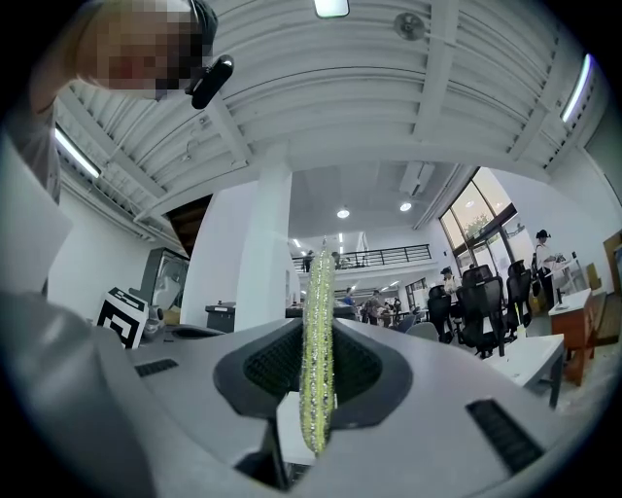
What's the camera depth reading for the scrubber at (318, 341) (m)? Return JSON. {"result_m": 0.08}
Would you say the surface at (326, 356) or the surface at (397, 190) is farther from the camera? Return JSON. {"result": "surface at (397, 190)"}
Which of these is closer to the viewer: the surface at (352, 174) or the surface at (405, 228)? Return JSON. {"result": "surface at (352, 174)"}
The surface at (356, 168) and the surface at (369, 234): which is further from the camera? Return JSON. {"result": "surface at (369, 234)"}
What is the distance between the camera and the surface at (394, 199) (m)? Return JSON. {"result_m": 5.34}
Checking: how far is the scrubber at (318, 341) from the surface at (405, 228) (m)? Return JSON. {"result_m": 7.90}
